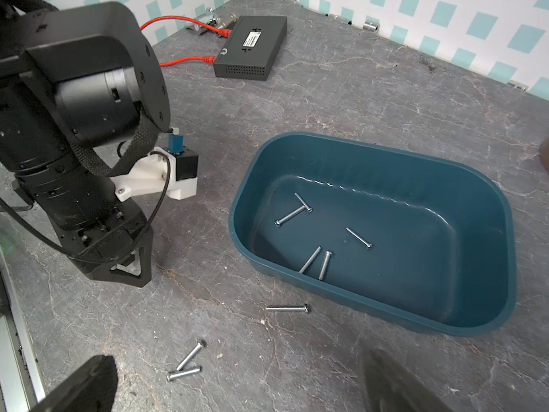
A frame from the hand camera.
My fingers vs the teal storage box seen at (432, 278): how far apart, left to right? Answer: 20.5 centimeters to the right.
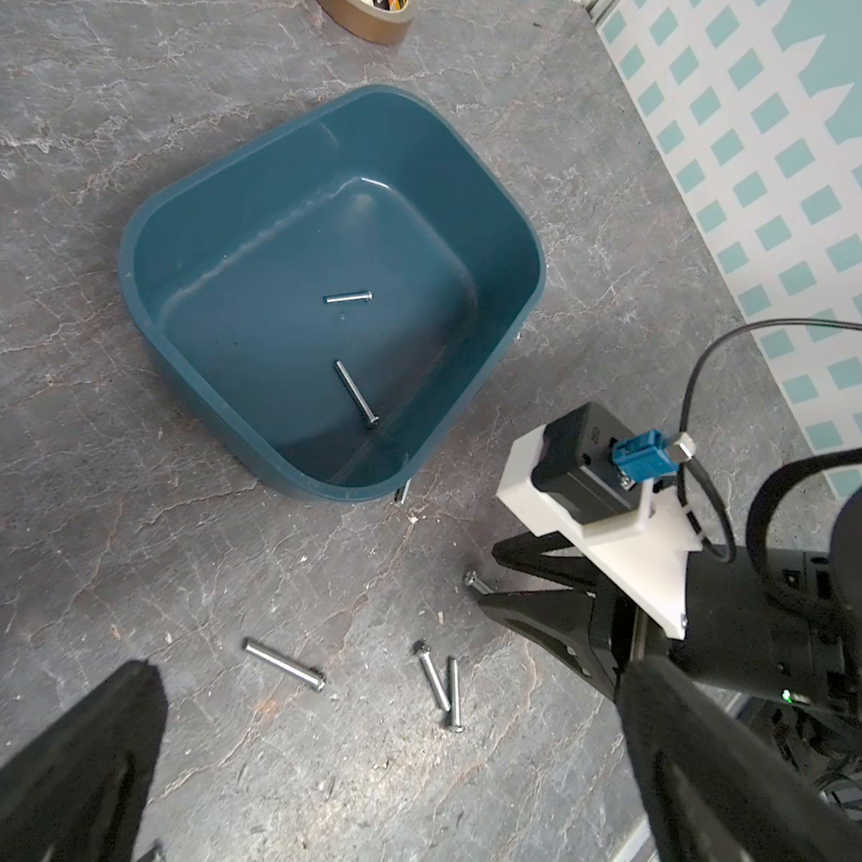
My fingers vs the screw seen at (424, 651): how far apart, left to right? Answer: 2.2 centimeters to the right.
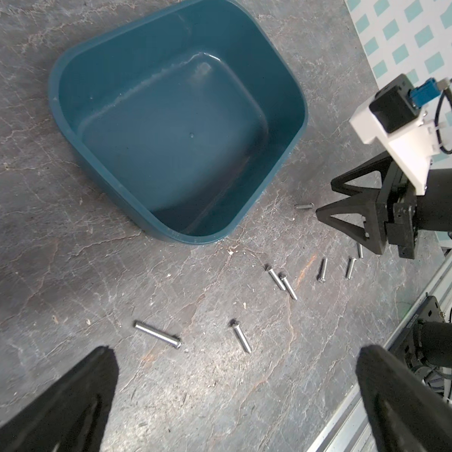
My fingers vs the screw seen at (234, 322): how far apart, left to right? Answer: 0.1 centimeters to the right.
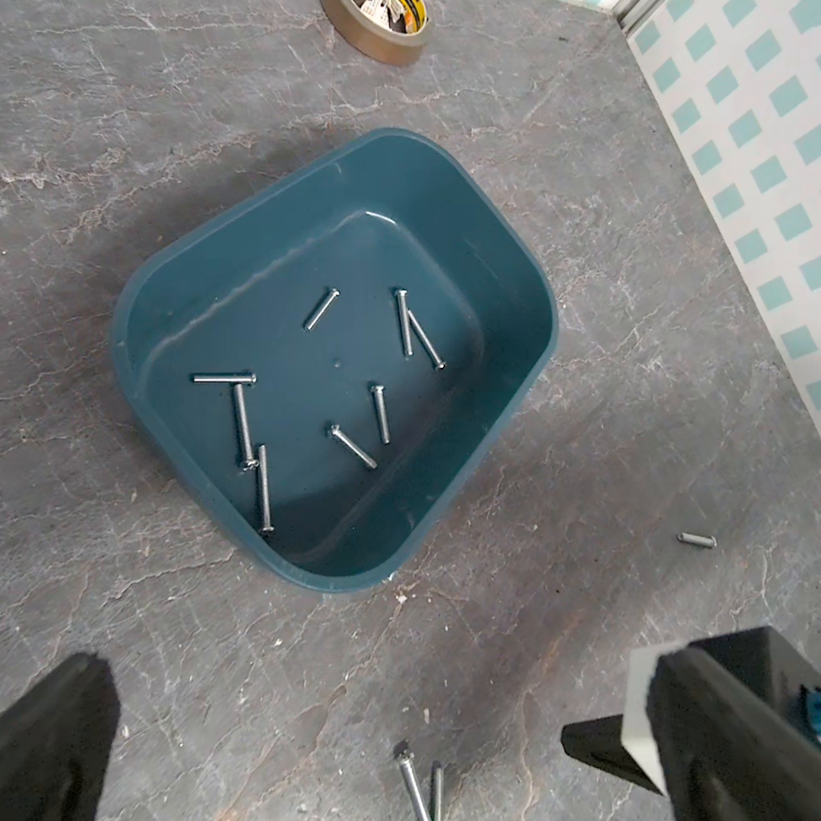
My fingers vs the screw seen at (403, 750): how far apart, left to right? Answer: 1.5 centimeters to the right.
